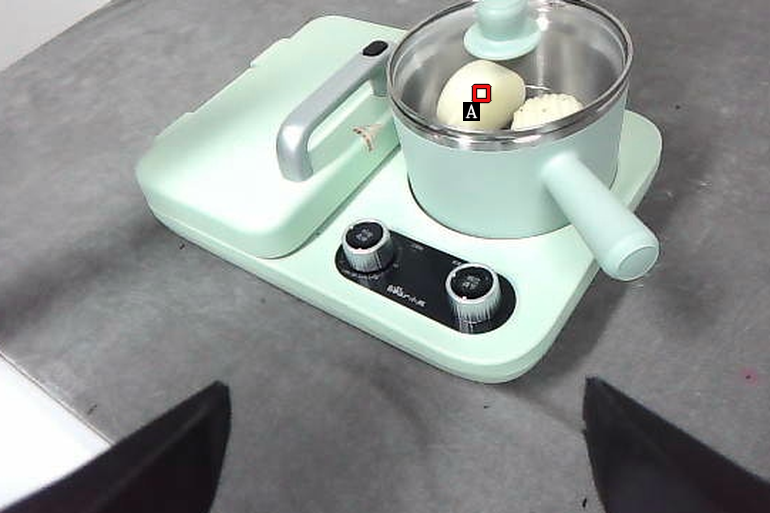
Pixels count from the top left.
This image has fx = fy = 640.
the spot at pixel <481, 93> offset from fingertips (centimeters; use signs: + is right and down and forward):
[5.2, -1.2, 34.0]
